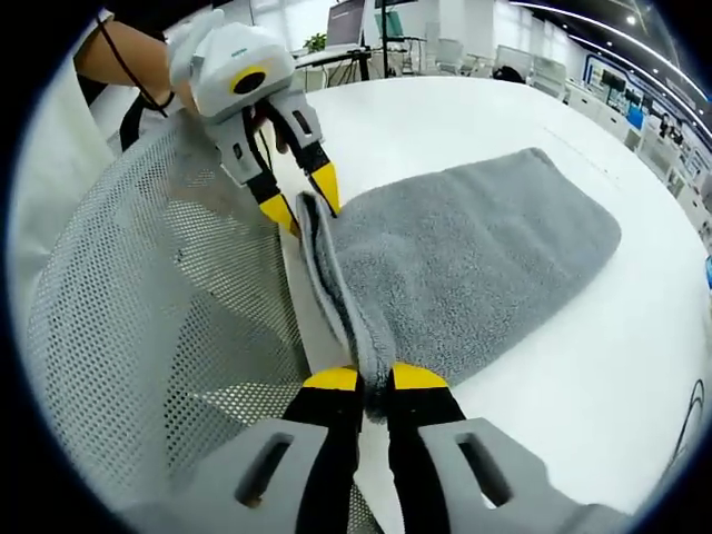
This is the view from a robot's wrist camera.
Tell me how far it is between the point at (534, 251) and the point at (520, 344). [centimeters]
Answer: 8.1 centimetres
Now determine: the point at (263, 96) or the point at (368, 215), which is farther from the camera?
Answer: the point at (368, 215)
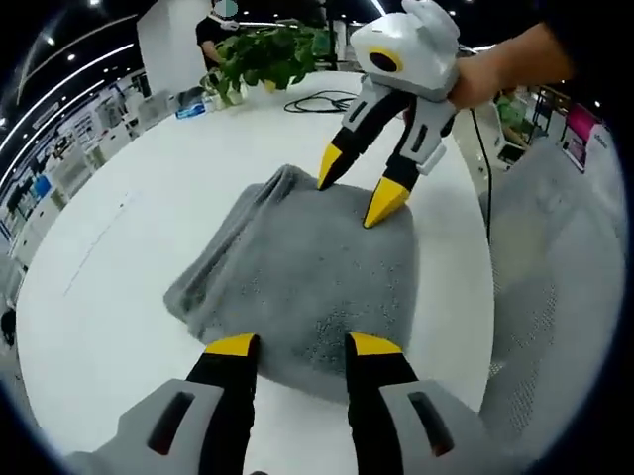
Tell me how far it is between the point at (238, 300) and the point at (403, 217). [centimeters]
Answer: 16.5 centimetres
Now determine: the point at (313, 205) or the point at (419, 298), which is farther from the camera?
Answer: the point at (313, 205)
